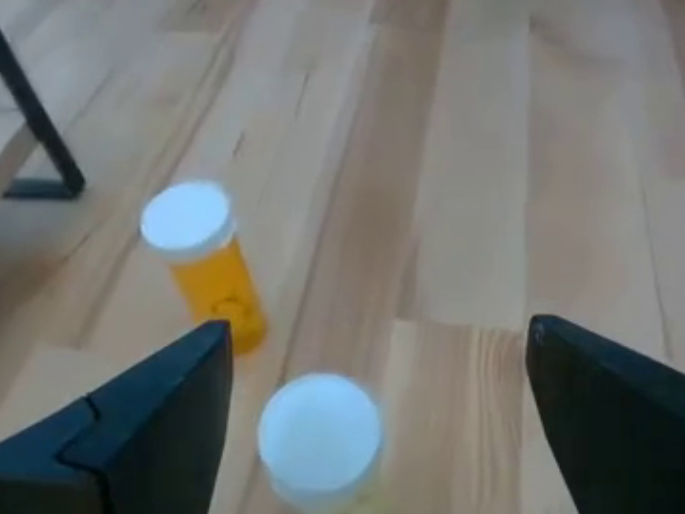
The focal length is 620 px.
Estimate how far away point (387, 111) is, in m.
0.297
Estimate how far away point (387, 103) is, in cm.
30.0
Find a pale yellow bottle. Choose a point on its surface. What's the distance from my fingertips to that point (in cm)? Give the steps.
Where the fingertips would meet: pixel (379, 346), depth ≈ 11.0 cm
Pale yellow bottle: pixel (324, 457), depth ≈ 12.6 cm
Ahead = object depth - fingertip depth = 12.6 - 11.0 = 1.6 cm
Right of the fingertips ≈ -1.0 cm
Down from the fingertips ≈ 2.6 cm
Straight-line distance = sqrt(ahead^2 + right^2 + down^2) = sqrt(1.6^2 + (-1.0)^2 + 2.6^2) = 3.2 cm
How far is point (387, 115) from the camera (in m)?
0.294
